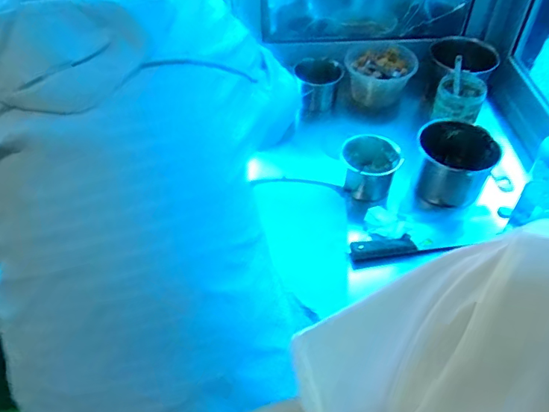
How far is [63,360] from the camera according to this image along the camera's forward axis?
49.0 centimetres

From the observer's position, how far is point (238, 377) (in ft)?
1.711

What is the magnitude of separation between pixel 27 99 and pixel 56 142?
4.5 centimetres

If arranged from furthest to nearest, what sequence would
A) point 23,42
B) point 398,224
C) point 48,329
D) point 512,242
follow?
1. point 398,224
2. point 48,329
3. point 23,42
4. point 512,242

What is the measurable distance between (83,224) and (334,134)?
811 mm

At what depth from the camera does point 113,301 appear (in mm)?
466

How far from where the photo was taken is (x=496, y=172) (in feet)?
3.207

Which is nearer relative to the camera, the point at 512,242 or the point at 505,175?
the point at 512,242

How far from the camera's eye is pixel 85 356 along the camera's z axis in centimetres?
48.7

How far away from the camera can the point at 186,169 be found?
49.3cm

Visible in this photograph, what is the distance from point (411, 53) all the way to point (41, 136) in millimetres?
952

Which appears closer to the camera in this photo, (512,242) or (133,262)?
(512,242)

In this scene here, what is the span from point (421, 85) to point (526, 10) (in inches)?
10.97

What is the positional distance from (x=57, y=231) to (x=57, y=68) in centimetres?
14.7

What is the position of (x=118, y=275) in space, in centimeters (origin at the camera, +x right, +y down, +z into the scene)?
(-14.4, 6.4, 46.0)

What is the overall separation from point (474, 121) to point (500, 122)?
0.160m

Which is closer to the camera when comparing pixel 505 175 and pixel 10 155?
pixel 10 155

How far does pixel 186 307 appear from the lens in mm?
488

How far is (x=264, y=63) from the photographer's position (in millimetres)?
720

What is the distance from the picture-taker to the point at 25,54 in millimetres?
439

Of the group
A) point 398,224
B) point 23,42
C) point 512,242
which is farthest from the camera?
point 398,224

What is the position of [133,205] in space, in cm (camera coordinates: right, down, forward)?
(-12.9, 0.0, 45.9)

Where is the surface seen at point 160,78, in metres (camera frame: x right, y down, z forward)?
(-0.109, -0.122, 0.477)
